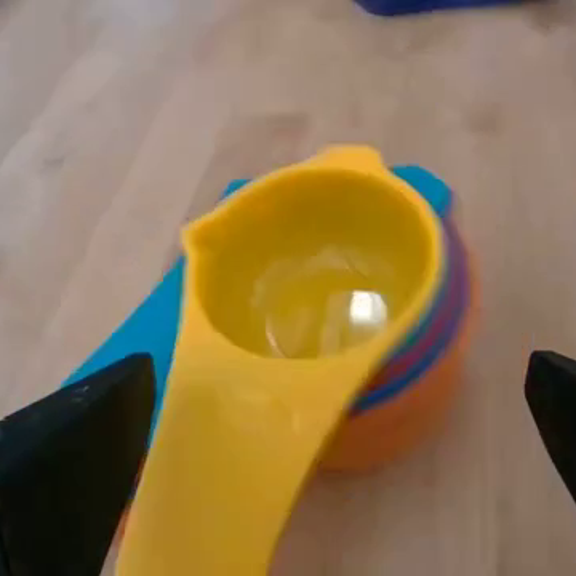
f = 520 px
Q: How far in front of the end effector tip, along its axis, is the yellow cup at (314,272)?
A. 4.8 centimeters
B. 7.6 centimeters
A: A
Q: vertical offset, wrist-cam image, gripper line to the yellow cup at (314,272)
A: Up: 0.9 centimeters.
